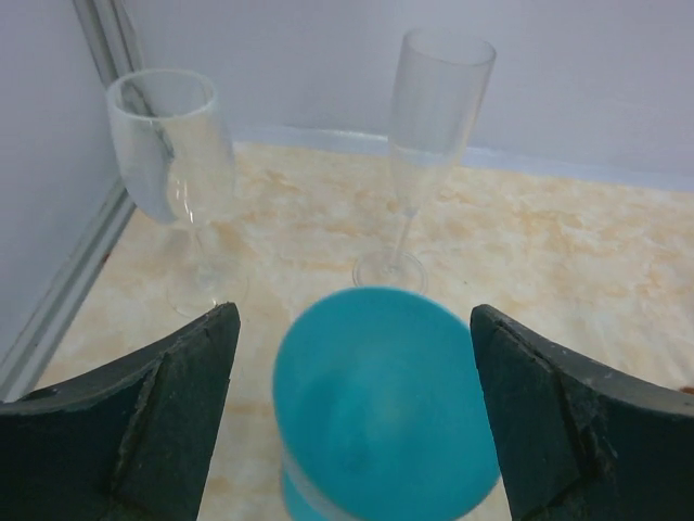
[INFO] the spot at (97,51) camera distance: 43.6cm.
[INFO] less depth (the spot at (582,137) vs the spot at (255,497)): The spot at (255,497).
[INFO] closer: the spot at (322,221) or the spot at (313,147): The spot at (322,221).
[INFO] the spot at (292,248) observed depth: 40.6cm.
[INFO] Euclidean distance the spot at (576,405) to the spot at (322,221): 36.8cm.
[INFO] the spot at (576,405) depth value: 7.8cm.
